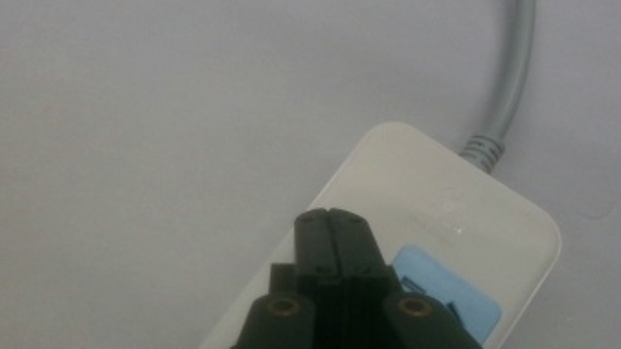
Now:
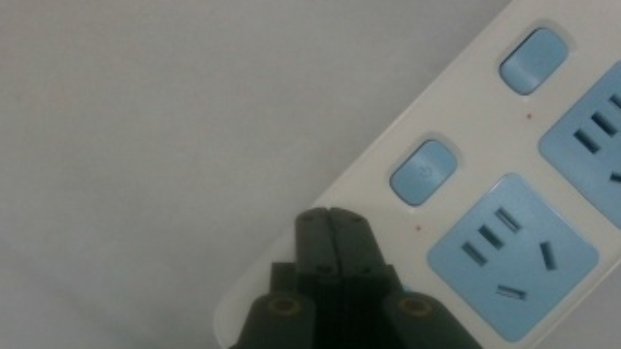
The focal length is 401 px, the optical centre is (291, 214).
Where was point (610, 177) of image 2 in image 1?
out of view
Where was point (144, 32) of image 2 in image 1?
[40, 243]
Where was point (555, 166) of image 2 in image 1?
hidden
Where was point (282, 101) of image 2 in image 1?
[155, 291]
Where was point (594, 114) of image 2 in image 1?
hidden
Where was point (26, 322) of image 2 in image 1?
out of view
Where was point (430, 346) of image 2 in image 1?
on the gripper
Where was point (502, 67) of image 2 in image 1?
hidden
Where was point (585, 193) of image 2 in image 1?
out of view
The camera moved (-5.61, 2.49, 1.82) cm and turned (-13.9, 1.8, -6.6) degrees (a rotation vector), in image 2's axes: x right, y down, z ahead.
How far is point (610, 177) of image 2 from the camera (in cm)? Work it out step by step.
Same point in image 1: out of view, so can't triangulate
Estimated depth ≈ 10.5 cm
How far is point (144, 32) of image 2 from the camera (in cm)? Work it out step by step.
Same point in image 1: (40, 243)
Lens distortion: small
Without the rotation = (40, 243) rotated by (13.9, -1.8, 6.6) degrees = (20, 113)
Shift in x = 20 − 144 = -124 px
Pixels from centre = 20 − 291 = -271 px
Depth = (focal length × move right − pixels from centre × move ahead) / shift = (401 × (-5.61) − (-271) × 1.82) / (-124) = (-2249.61 − (-493.22)) / (-124) = -1756.39 / (-124) = 14.2 cm
